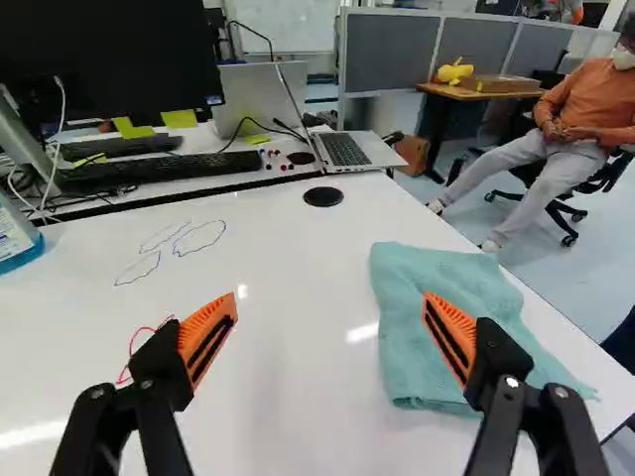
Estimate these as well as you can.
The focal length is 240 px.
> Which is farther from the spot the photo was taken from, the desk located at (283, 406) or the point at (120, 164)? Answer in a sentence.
When the desk located at (283, 406) and the point at (120, 164) are compared by camera distance, the farther is the point at (120, 164).
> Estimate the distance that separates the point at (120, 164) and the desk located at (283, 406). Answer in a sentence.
The distance of the point at (120, 164) from the desk located at (283, 406) is about 0.70 m.
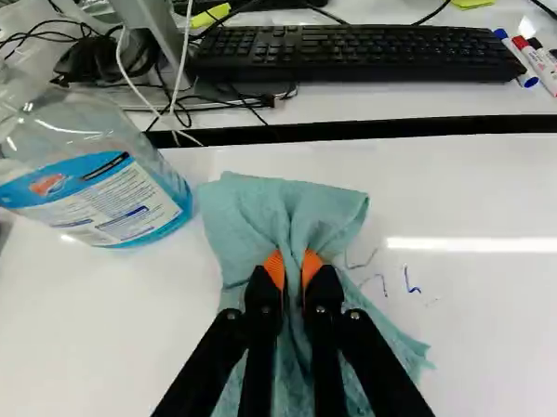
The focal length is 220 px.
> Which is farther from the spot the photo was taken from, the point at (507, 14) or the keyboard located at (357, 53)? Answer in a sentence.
When the point at (507, 14) and the keyboard located at (357, 53) are compared by camera distance, the farther is the point at (507, 14).
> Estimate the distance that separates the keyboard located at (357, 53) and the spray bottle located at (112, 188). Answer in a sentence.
The distance of the keyboard located at (357, 53) from the spray bottle located at (112, 188) is about 0.32 m.
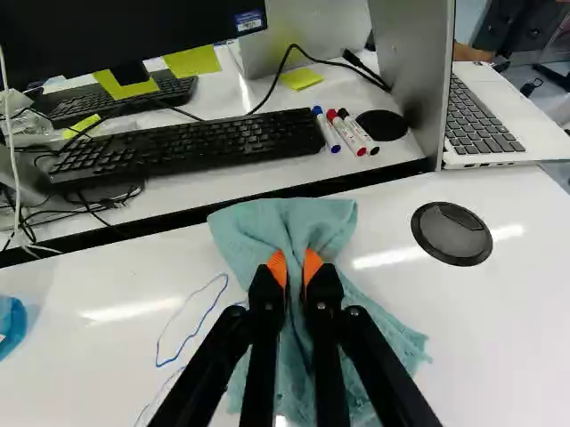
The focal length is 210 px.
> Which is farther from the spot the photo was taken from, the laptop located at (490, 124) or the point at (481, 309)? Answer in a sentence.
When the laptop located at (490, 124) and the point at (481, 309) are compared by camera distance, the farther is the laptop located at (490, 124).
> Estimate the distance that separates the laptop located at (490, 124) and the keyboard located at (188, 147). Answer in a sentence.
The distance of the laptop located at (490, 124) from the keyboard located at (188, 147) is about 0.48 m.
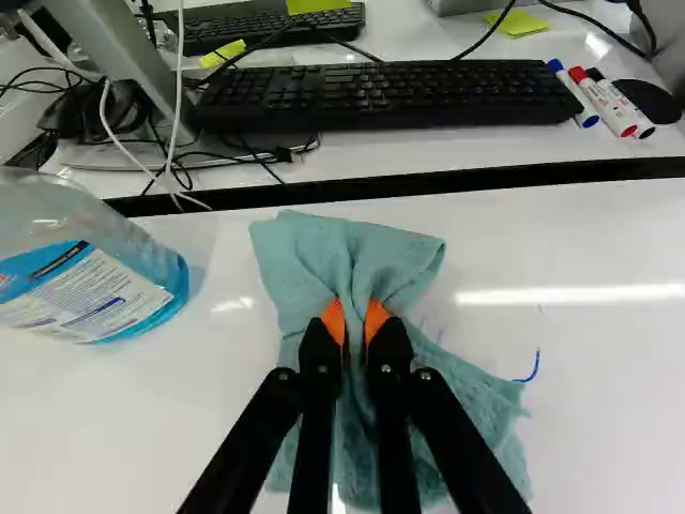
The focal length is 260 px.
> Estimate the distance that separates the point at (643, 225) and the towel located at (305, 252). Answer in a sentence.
The distance of the point at (643, 225) from the towel located at (305, 252) is about 0.32 m.
